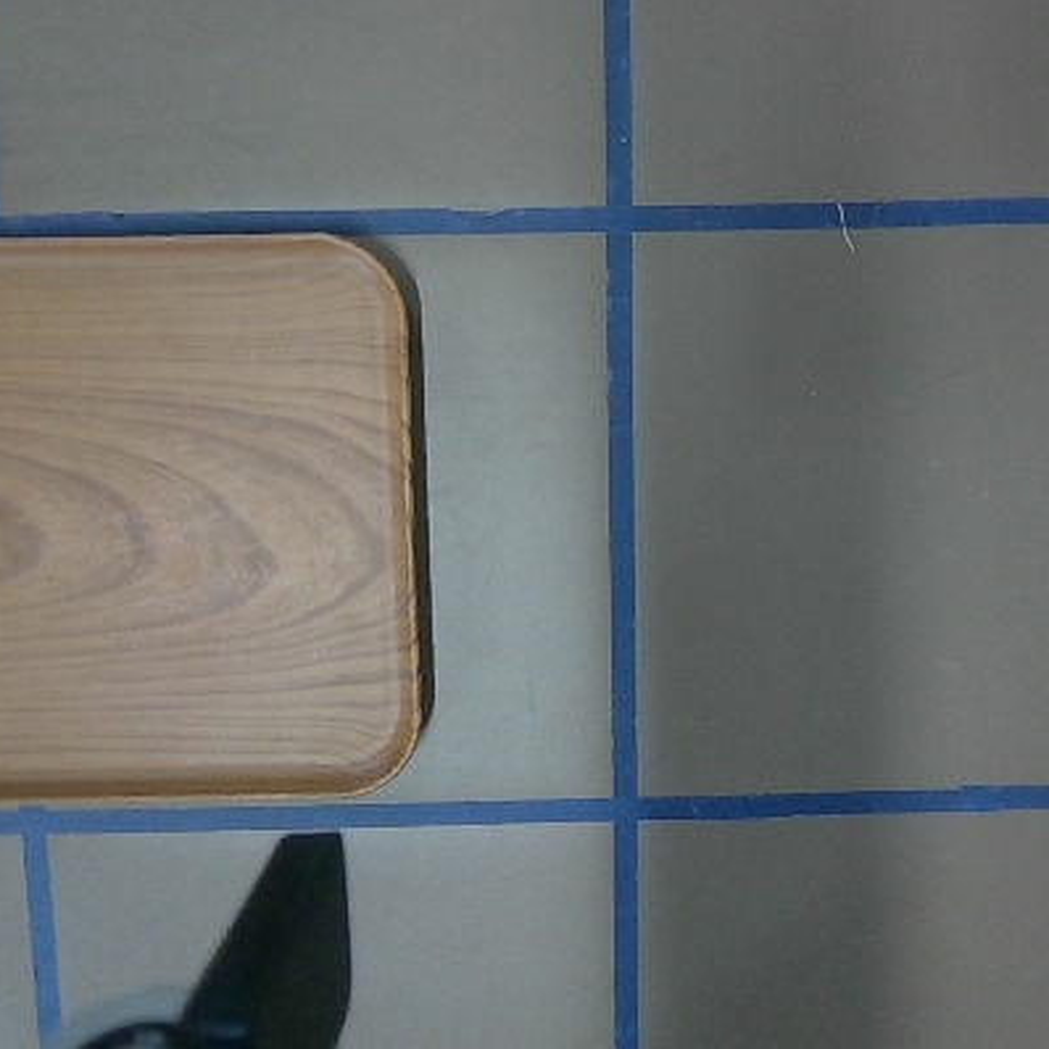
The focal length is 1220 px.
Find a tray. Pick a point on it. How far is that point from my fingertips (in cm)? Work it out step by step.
Where the fingertips would meet: pixel (710, 858), depth ≈ 16.0 cm
Tray: pixel (90, 546), depth ≈ 48.3 cm
Ahead = object depth - fingertip depth = 48.3 - 16.0 = 32.3 cm
Right of the fingertips ≈ -22.2 cm
Down from the fingertips ≈ -0.6 cm
Distance = √(ahead² + right² + down²) = √(32.3² + (-22.2)² + (-0.6)²) = 39.2 cm
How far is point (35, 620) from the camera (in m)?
0.487
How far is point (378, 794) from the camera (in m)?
0.501
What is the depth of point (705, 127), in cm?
46.7
